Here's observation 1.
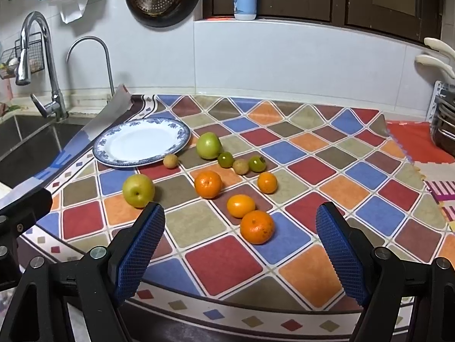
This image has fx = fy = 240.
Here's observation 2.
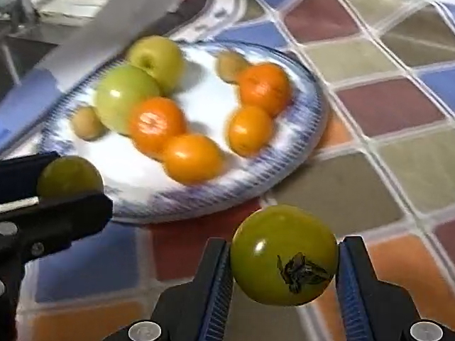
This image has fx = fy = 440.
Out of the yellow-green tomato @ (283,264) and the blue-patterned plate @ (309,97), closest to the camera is the yellow-green tomato.
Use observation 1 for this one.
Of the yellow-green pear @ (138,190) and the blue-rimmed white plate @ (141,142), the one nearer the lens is the yellow-green pear.
